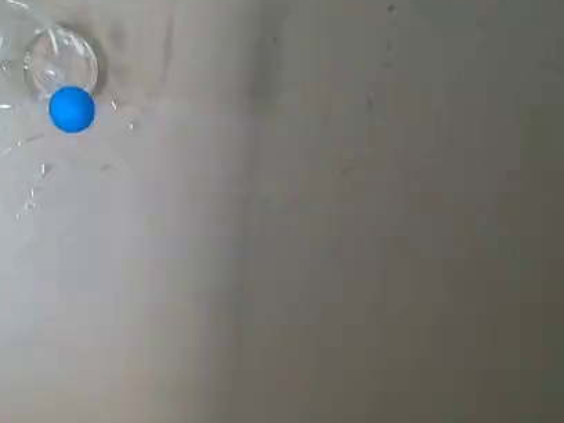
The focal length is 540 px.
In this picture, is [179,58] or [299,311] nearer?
[179,58]

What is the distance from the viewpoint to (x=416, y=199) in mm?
607

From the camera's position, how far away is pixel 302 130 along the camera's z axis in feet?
1.955

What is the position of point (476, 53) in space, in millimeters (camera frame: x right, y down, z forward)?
(199, -162, 587)

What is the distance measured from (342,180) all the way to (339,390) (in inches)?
9.91

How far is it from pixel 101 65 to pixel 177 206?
17.4 cm

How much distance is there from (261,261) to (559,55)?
1.231ft

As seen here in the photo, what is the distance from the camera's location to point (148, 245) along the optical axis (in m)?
0.610

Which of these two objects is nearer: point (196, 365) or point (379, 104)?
point (379, 104)

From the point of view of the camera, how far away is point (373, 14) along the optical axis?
1.905 ft

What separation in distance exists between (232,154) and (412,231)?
218 mm

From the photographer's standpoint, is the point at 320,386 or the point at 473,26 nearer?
the point at 473,26

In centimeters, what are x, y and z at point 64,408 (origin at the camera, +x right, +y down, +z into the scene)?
(-27.5, 24.9, 63.5)

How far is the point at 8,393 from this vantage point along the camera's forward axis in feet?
2.071

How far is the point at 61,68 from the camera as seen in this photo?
0.582 m

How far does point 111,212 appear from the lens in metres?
0.604

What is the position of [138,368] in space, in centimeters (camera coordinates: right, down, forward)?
(-17.6, 19.2, 63.0)

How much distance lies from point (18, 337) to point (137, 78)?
0.345 meters

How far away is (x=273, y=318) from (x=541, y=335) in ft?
1.013

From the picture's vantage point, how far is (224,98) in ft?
1.936

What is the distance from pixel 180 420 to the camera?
0.640 meters
